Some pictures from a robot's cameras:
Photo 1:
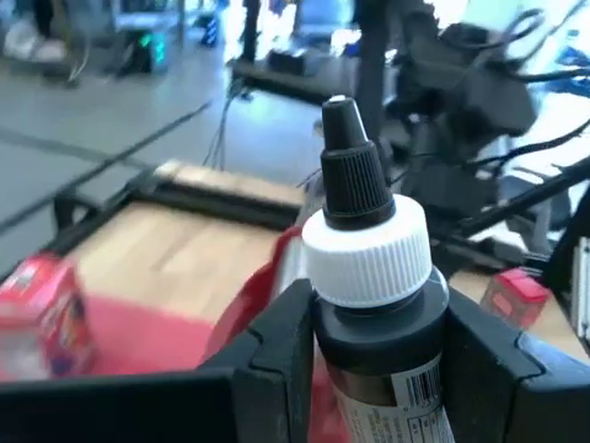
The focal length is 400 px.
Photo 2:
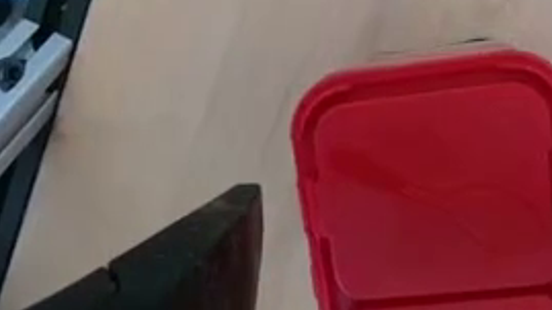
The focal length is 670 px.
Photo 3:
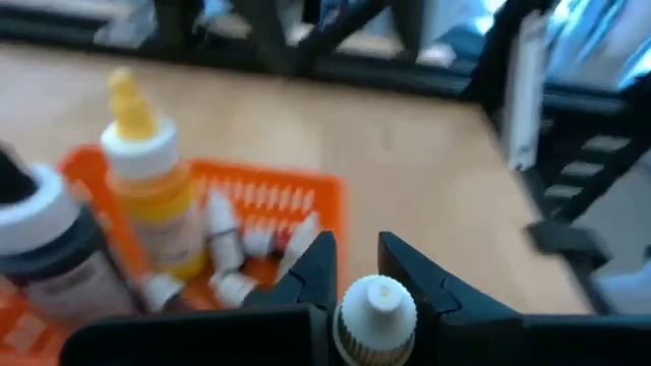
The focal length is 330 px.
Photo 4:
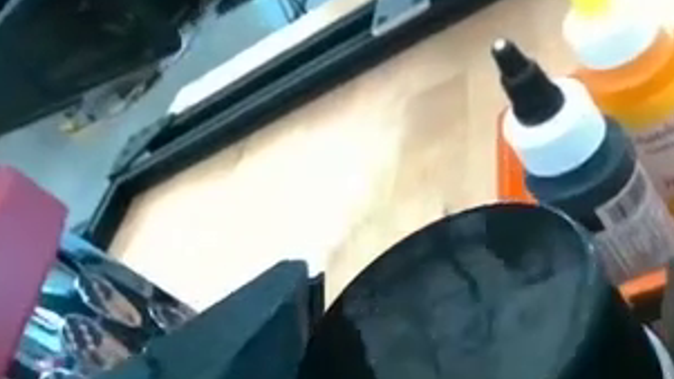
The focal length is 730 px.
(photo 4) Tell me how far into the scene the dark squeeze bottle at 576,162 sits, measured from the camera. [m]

0.20

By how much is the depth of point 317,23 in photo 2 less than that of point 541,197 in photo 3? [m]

0.11

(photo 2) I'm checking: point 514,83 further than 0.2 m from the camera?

No.

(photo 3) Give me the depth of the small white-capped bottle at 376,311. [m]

0.06

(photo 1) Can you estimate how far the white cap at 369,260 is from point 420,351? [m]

0.02

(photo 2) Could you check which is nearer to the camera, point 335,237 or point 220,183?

point 335,237

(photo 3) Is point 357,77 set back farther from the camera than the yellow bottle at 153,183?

Yes.

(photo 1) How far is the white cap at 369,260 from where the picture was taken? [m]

0.08

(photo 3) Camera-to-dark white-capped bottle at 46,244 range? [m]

0.11

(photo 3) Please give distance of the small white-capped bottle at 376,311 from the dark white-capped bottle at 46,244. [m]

0.12

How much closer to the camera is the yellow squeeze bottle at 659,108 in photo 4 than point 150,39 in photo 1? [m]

3.96

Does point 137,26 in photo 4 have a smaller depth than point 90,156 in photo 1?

Yes.

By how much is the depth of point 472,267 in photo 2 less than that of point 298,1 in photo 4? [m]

3.31

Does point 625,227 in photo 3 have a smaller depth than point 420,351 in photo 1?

No.

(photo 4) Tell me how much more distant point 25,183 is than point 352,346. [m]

0.04

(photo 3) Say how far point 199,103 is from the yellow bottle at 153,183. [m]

0.22

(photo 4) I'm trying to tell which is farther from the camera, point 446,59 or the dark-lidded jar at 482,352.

point 446,59

